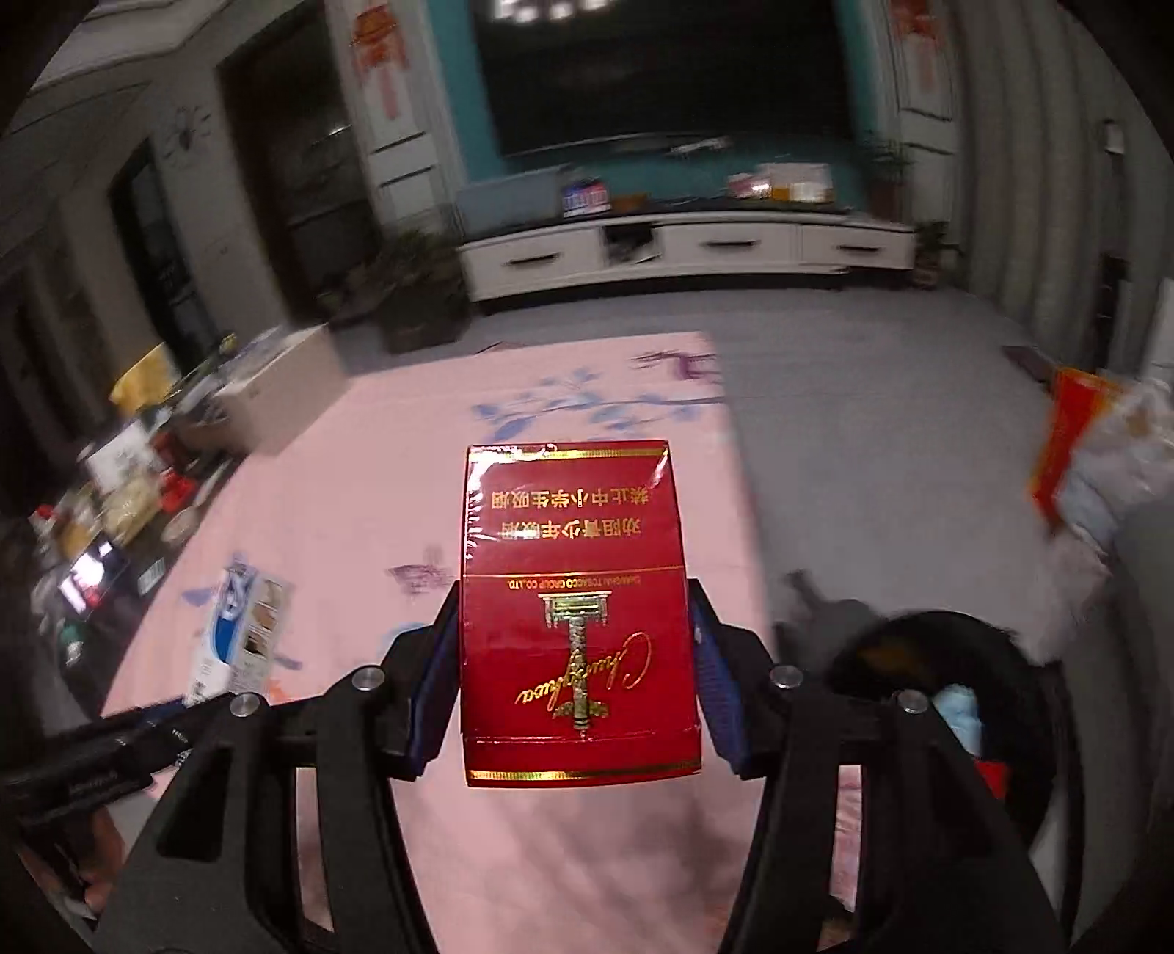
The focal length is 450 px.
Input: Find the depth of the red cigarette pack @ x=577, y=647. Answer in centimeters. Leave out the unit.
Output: 9.8
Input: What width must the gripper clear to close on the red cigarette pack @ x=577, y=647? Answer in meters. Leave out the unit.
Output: 0.053
